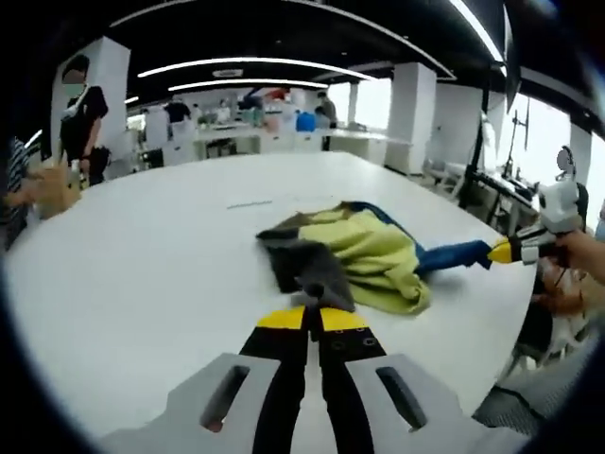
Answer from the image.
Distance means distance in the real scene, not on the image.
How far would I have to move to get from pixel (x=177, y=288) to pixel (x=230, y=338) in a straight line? 11.9cm
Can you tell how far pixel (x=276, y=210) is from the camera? 46.6cm
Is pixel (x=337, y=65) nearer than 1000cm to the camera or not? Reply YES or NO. YES
